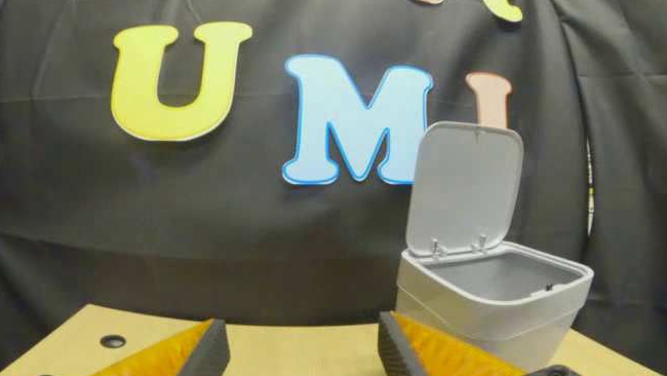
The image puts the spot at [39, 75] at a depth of 558 mm.
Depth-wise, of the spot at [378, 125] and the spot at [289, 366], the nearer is the spot at [289, 366].
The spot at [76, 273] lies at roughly 611 mm from the camera.
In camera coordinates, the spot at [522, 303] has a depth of 291 mm.
